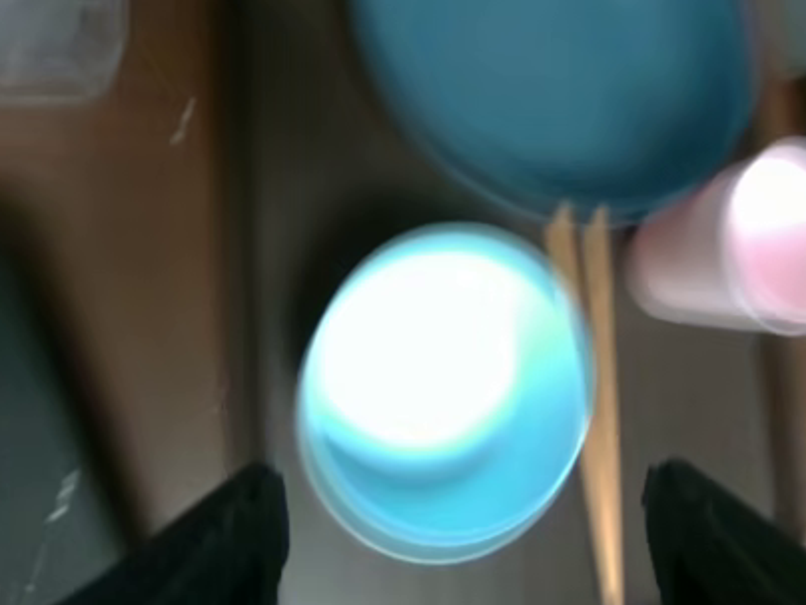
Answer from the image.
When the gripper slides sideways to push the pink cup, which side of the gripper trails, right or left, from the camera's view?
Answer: left
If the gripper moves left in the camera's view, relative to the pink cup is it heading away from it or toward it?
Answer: away from it
